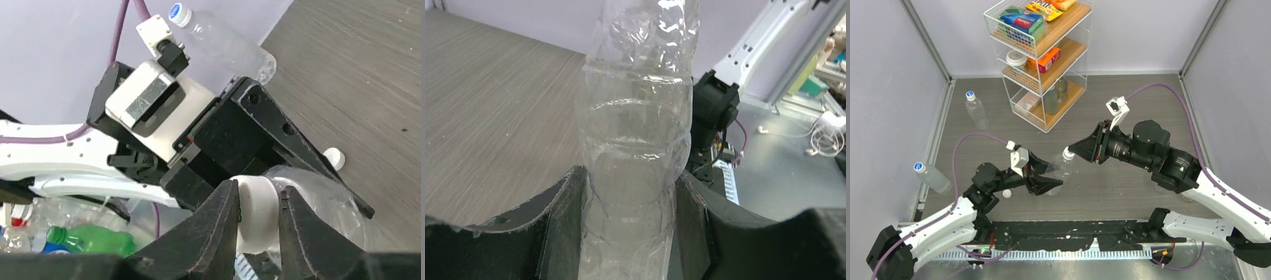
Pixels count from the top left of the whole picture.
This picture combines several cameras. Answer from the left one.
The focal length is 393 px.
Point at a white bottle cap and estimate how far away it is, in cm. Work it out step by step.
Location: (262, 219)
Edge pixels: (255, 176), (259, 252)
Span in the image = √((259 - 255)² + (252 - 176)²) = 76 px
Real span ≈ 2.9 cm
Depth = focal length · real span / span in the image = 393 · 2.9 / 76 = 15.0 cm
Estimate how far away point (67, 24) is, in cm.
64.0
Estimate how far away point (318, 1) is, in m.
0.696
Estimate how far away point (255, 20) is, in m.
0.796
